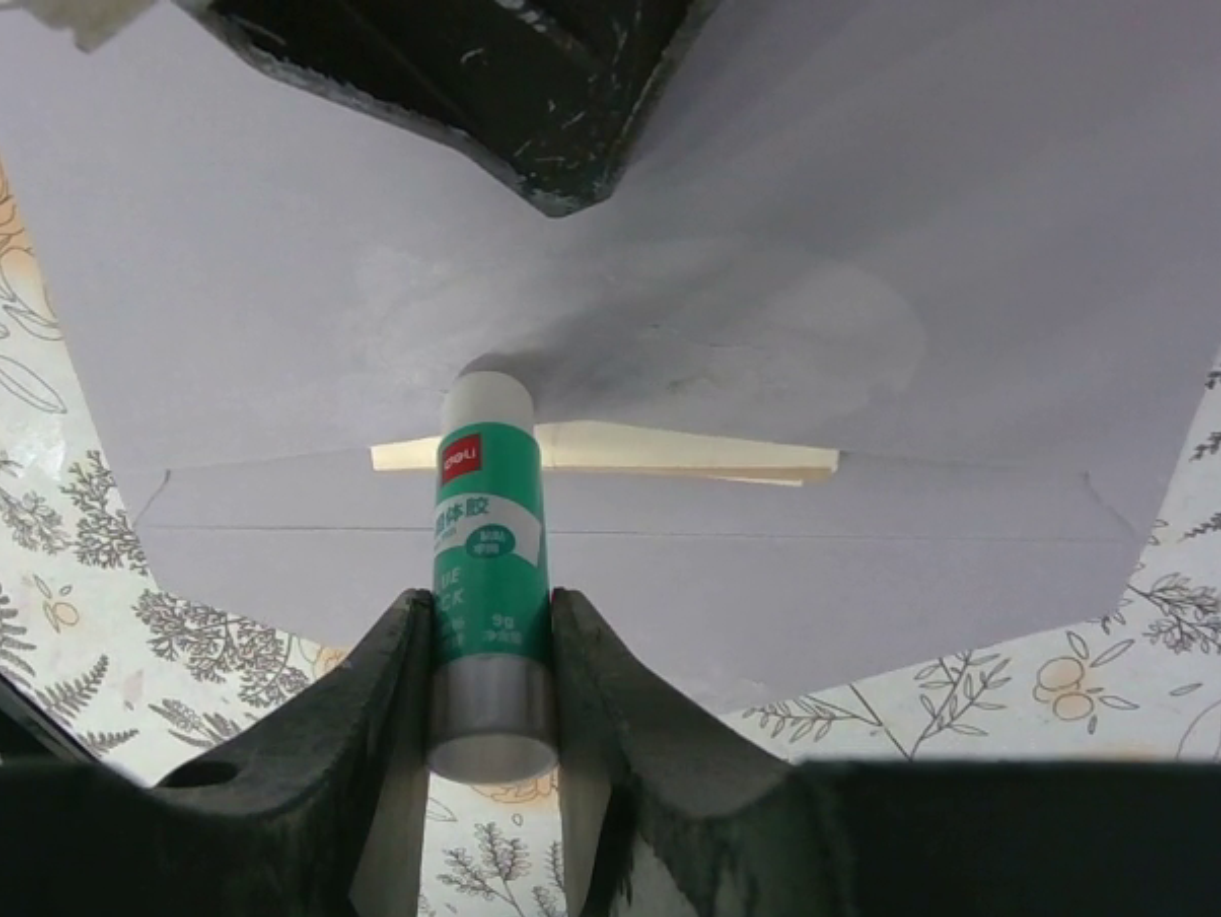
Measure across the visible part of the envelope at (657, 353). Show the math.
Real size: about 22.1 cm
Edges: (74, 353), (1213, 353)
Apparent size = 1213 - 74 = 1139 px
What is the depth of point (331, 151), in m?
0.159
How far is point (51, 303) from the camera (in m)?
0.185
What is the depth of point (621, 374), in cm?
17.1
